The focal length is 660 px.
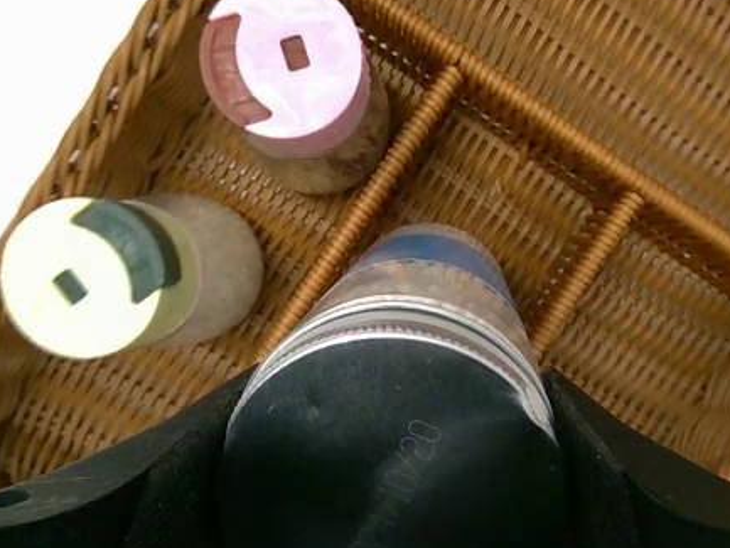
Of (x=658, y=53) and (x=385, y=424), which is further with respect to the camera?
(x=658, y=53)

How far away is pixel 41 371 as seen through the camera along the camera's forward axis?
310 millimetres

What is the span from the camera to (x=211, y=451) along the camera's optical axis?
0.362 feet

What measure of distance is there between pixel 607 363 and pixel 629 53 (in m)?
0.14

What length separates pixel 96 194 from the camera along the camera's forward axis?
26.7 centimetres

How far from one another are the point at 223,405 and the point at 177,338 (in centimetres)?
12.9

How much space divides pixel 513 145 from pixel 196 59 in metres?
0.14

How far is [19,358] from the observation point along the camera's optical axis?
11.43 inches

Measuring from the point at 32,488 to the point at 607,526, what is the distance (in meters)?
0.07

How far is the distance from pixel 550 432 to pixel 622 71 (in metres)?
0.24

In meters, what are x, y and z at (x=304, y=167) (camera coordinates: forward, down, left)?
(0.253, -0.040, 0.022)

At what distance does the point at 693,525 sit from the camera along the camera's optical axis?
59 mm

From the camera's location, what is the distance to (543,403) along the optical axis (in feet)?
0.35

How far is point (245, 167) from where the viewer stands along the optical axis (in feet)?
1.00

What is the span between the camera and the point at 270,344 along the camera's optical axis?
25.0cm

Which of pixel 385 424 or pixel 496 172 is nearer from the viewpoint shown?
pixel 385 424

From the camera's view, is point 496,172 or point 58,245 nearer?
point 58,245

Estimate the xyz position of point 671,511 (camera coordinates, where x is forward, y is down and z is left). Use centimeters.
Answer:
(6.6, 2.5, -3.2)

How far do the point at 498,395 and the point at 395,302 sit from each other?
0.03m

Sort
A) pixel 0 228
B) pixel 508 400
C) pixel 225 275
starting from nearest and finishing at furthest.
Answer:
pixel 508 400 < pixel 225 275 < pixel 0 228

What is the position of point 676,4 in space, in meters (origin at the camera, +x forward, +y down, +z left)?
(0.286, -0.121, -0.140)

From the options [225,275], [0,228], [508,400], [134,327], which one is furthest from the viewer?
[0,228]

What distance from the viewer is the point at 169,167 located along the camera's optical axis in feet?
0.99
